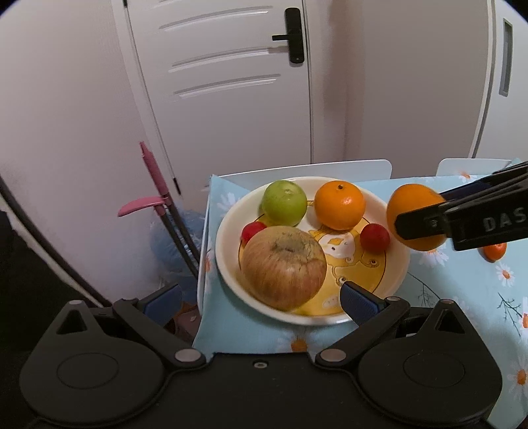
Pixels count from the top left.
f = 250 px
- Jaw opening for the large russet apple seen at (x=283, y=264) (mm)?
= 69
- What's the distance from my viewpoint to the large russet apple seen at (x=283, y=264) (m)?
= 0.180
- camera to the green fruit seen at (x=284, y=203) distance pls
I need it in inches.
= 10.5
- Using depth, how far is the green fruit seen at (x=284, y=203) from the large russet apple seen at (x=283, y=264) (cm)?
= 10.1
